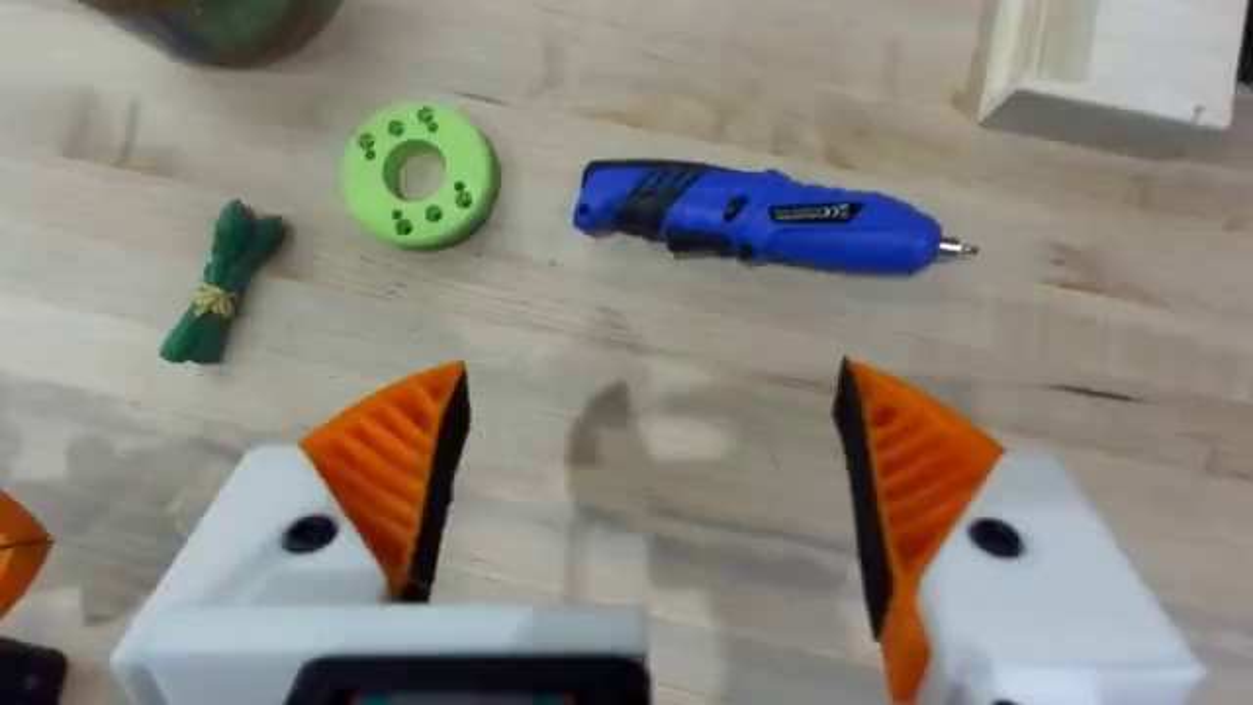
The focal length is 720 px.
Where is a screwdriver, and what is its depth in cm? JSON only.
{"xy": [754, 212], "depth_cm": 38.9}
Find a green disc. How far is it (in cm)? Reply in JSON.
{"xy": [419, 175], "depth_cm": 43.8}
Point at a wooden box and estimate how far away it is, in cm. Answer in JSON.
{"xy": [1116, 71], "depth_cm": 38.2}
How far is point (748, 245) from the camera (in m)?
0.39
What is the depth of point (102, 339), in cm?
43.7
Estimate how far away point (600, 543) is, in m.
0.41
